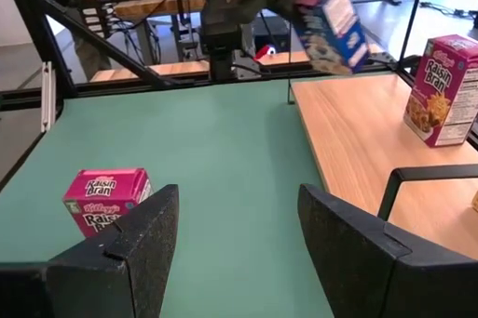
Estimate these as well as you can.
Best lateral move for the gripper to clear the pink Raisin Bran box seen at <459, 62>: left.
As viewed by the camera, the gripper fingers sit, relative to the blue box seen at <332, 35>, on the left.
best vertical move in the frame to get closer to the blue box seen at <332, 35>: up
